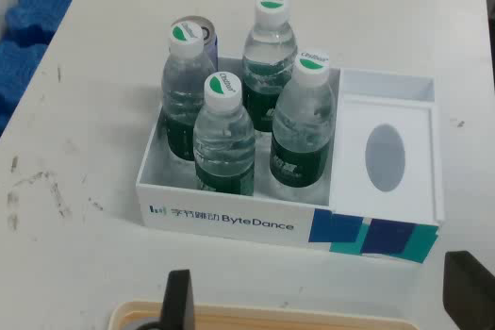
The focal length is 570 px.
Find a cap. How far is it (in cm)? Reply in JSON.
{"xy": [222, 86], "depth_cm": 47.9}
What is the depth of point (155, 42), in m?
0.79
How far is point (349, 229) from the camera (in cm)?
56.3
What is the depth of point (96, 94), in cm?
73.9
